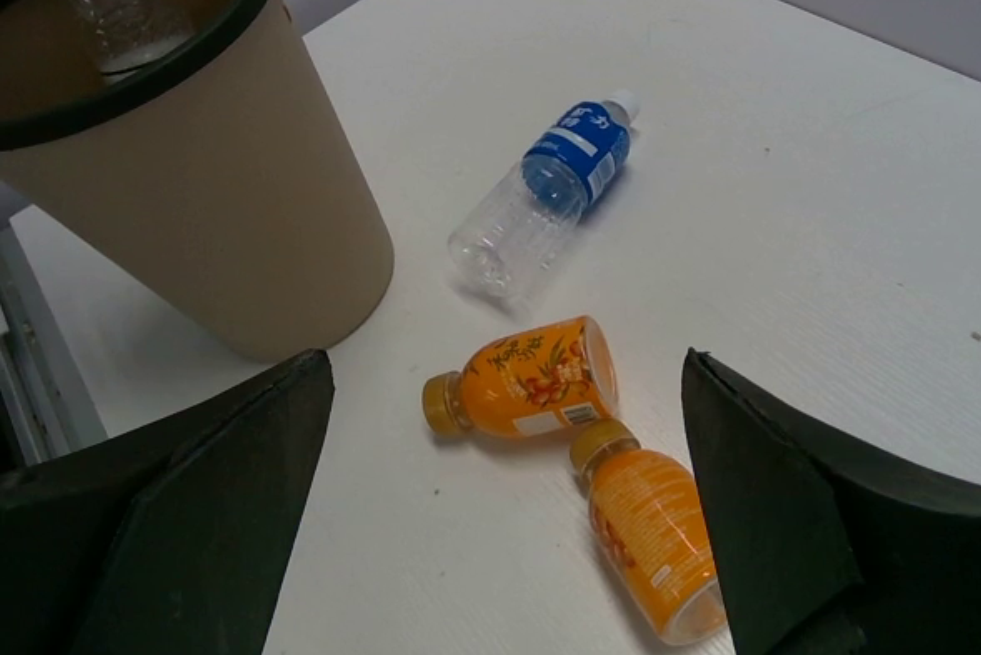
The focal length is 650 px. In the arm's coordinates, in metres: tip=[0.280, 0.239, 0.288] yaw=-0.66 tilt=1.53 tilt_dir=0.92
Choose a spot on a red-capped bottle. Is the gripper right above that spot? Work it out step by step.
Red-capped bottle: pixel (127, 17)
Going straight down, the gripper lands at: (601, 612)
Error right in the image ~ -0.244 m
Error up in the image ~ 0.282 m
Image right, in the arm's axes = (cos(yaw), sin(yaw)) = (cos(-0.66), sin(-0.66)) = (0.790, -0.613)
Image up, in the arm's axes = (-sin(yaw), cos(yaw)) = (0.613, 0.790)
Move = error right * image right + error up * image up = -0.244 * (0.790, -0.613) + 0.282 * (0.613, 0.790) = (-0.020, 0.372) m
New position = tip + move = (0.280, 0.239) + (-0.020, 0.372) = (0.260, 0.611) m
Length of the move = sqrt((-0.020)**2 + 0.372**2) = 0.373 m
Lined up (within 0.02 m)? 0.373 >= 0.02, so no
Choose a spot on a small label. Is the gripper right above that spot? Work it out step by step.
Small label: pixel (587, 139)
Going straight down, the gripper lands at: (601, 612)
Error right in the image ~ 0.013 m (measured in the arm's xy plane; from this camera angle, the point appears left of the landing spot)
Error up in the image ~ 0.311 m
Image right, in the arm's axes = (cos(yaw), sin(yaw)) = (cos(-0.66), sin(-0.66)) = (0.790, -0.613)
Image up, in the arm's axes = (-sin(yaw), cos(yaw)) = (0.613, 0.790)
Move = error right * image right + error up * image up = 0.013 * (0.790, -0.613) + 0.311 * (0.613, 0.790) = (0.201, 0.238) m
New position = tip + move = (0.280, 0.239) + (0.201, 0.238) = (0.481, 0.477) m
Length of the move = sqrt(0.201**2 + 0.238**2) = 0.312 m
Lined up (within 0.02 m)? 0.312 >= 0.02, so no
